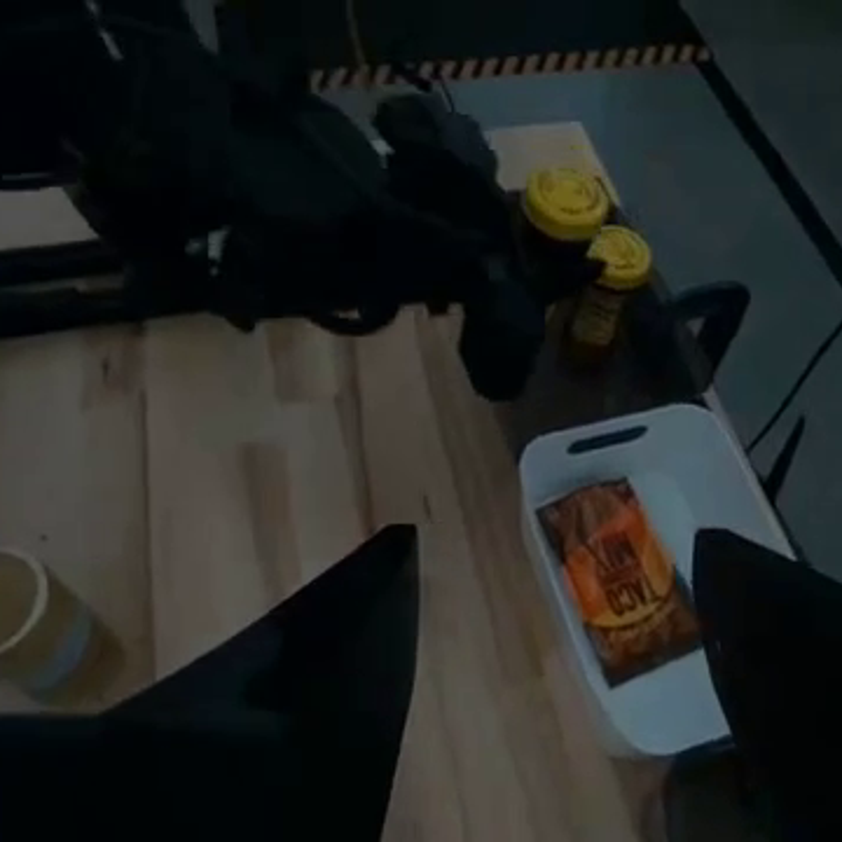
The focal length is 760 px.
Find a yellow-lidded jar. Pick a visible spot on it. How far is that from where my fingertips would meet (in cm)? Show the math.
Where the fingertips would meet: pixel (566, 553), depth: about 10.9 cm
Yellow-lidded jar: pixel (625, 270), depth: about 52.5 cm
Ahead = object depth - fingertip depth = 52.5 - 10.9 = 41.6 cm
Right of the fingertips: about 8.2 cm
Down from the fingertips: about -12.6 cm
Total distance = sqrt(ahead^2 + right^2 + down^2) = sqrt(41.6^2 + 8.2^2 + (-12.6)^2) = 44.2 cm
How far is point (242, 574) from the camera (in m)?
0.49
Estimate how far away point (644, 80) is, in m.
2.43
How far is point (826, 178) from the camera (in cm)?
221.2
